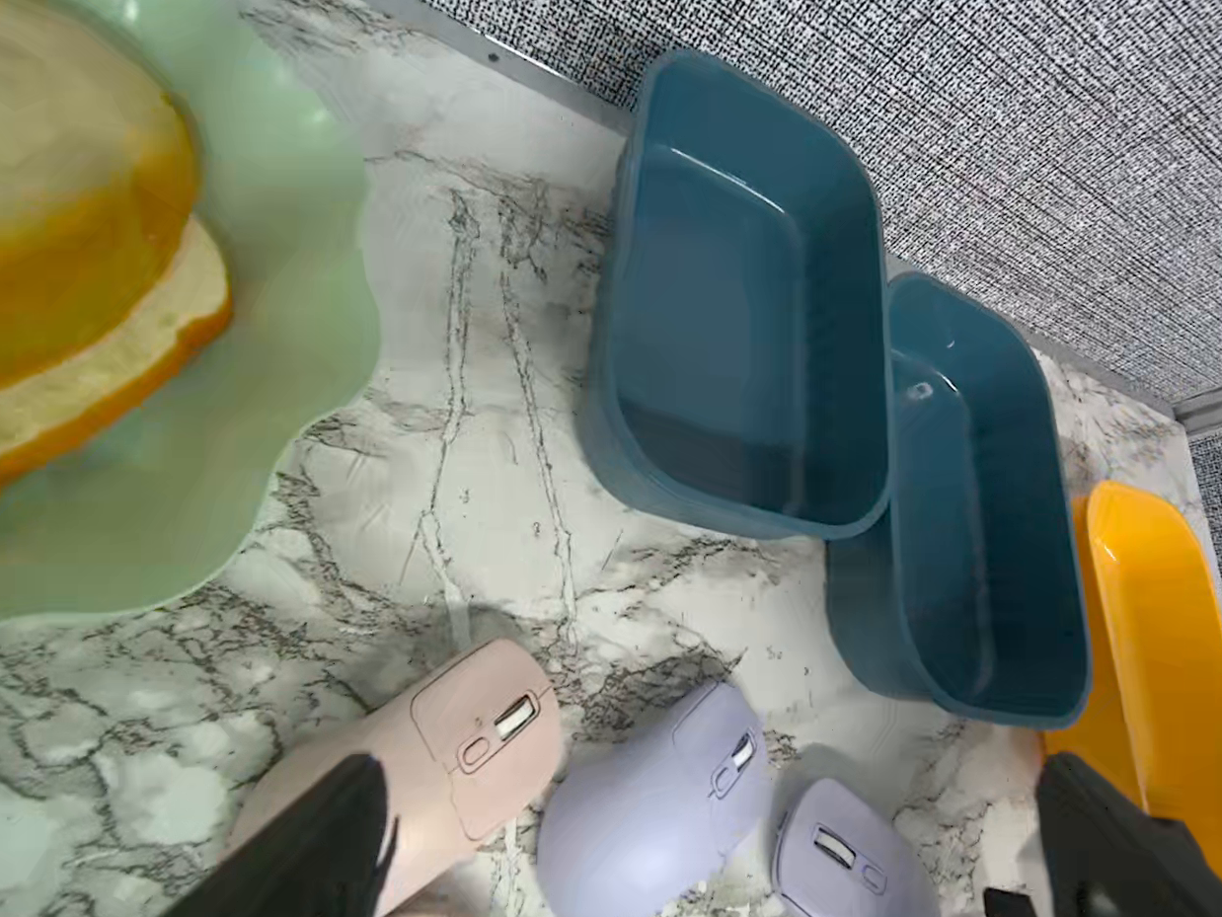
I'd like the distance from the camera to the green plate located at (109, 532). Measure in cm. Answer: approx. 19.7cm
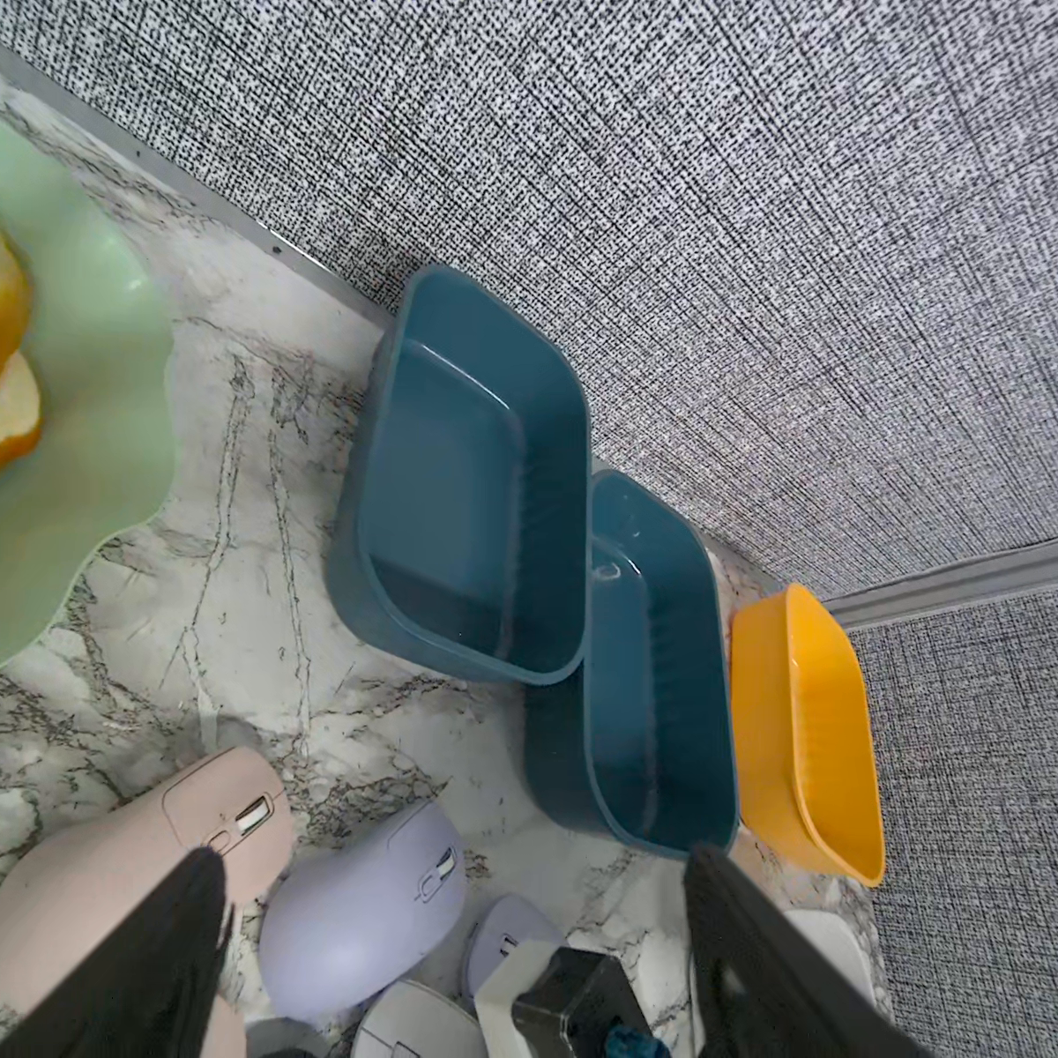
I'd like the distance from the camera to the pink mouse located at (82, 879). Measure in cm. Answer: approx. 20.3cm
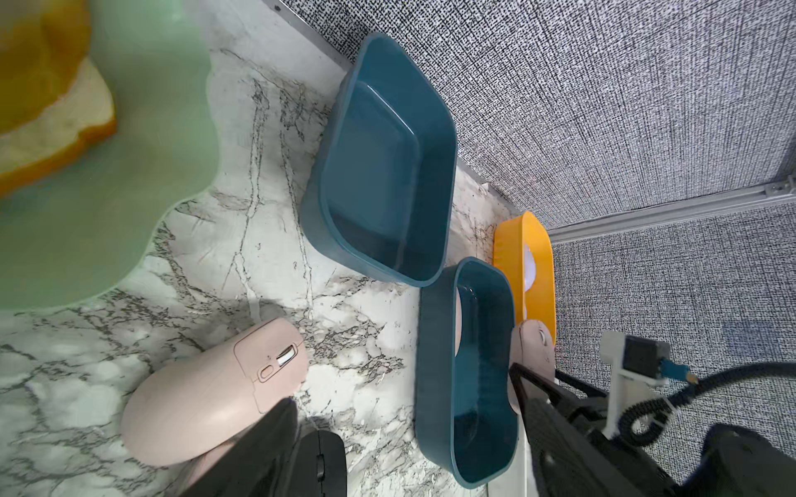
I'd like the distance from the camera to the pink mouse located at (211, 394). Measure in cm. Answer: approx. 17.0cm
